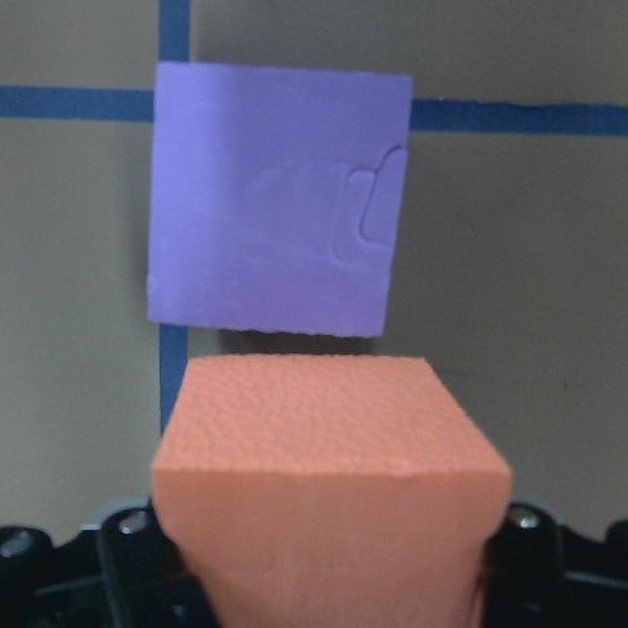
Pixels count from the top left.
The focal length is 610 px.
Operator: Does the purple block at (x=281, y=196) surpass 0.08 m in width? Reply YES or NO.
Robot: NO.
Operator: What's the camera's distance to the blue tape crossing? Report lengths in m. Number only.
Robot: 0.196
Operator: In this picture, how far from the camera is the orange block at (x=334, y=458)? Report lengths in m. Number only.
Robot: 0.106
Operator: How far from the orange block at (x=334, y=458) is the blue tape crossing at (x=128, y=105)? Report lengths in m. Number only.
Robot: 0.141
